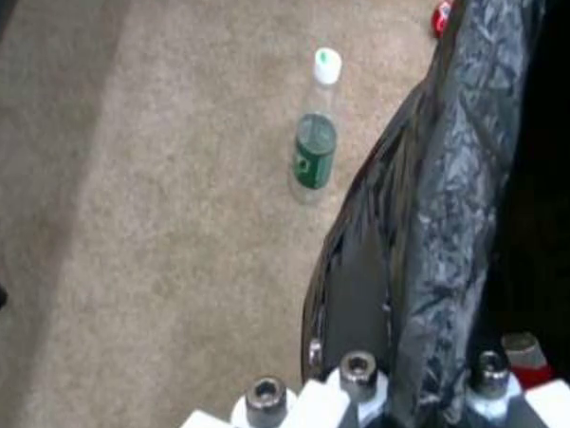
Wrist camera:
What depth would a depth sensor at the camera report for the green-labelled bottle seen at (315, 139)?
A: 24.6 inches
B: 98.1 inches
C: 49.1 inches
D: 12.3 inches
A
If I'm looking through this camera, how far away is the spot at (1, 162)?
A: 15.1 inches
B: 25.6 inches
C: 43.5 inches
B
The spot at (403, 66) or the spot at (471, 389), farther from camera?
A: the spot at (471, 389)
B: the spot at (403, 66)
B
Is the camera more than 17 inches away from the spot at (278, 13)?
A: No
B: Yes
B
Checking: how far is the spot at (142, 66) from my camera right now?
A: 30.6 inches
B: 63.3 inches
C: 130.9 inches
A
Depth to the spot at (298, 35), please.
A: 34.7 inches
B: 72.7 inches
A
